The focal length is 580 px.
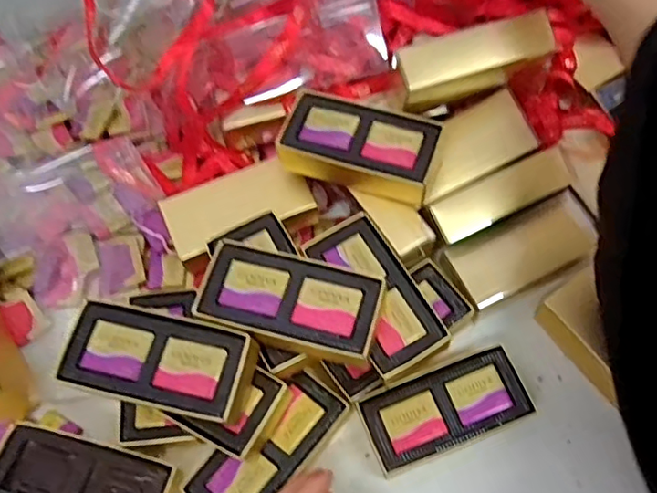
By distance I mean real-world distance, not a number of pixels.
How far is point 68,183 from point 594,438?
1.534 feet

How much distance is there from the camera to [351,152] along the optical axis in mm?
423

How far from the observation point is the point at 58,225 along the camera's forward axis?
501 millimetres

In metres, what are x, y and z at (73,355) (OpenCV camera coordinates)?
(-0.157, 0.068, 0.366)

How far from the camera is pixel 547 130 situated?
45.2 centimetres

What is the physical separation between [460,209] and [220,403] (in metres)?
0.244

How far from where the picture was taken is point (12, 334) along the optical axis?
47.1 centimetres

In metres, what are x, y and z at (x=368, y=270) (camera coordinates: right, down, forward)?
(0.029, 0.017, 0.405)

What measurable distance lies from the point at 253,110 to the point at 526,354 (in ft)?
0.982

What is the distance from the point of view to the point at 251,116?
1.646ft

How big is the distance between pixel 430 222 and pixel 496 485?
0.642 feet

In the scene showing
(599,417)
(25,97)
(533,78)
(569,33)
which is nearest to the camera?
(599,417)

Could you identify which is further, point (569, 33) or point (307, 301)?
point (569, 33)

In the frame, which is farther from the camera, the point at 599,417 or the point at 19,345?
the point at 19,345

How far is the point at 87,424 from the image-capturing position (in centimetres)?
43.9

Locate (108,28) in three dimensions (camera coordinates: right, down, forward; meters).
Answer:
(-0.188, -0.185, 0.528)

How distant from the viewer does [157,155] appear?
53.9 centimetres

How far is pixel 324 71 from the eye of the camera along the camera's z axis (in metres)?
0.494

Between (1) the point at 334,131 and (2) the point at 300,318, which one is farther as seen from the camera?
(1) the point at 334,131

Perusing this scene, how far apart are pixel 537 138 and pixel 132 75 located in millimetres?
353

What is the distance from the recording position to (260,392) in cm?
37.5

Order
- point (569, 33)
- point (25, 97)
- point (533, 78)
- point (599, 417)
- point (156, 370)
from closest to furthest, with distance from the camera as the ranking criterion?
point (156, 370) < point (599, 417) < point (533, 78) < point (569, 33) < point (25, 97)

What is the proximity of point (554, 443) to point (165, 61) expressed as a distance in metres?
0.429
